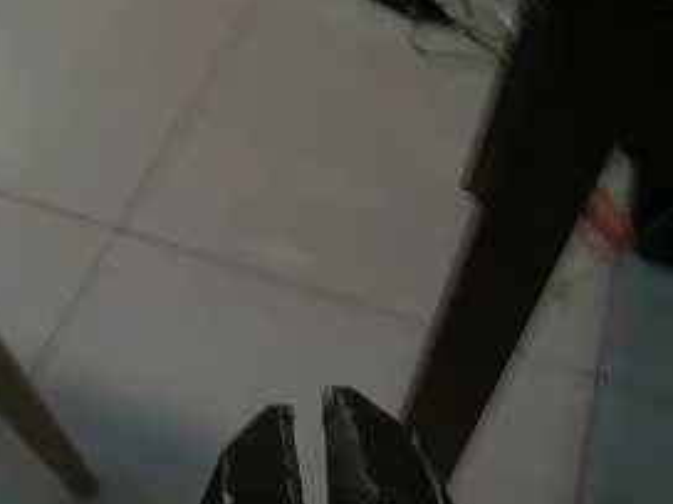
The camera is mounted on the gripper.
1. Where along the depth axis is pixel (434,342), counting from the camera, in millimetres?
521 millimetres.
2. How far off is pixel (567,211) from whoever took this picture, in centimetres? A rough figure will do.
42 centimetres.
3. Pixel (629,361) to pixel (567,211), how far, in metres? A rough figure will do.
0.75 metres.
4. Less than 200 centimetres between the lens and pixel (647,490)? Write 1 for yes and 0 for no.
1
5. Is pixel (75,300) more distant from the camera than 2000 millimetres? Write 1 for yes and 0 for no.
0
